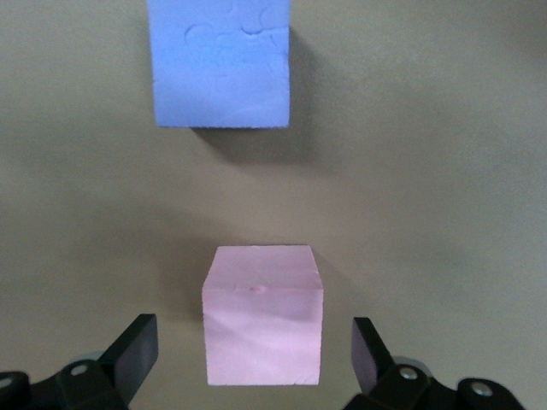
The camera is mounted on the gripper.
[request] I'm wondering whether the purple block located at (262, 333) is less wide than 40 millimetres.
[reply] No
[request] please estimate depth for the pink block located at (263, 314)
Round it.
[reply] 16 centimetres or so.
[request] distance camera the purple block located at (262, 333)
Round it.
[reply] Depth: 16 centimetres.
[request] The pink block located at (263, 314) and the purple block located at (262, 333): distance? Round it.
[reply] Estimated: 1 centimetre.
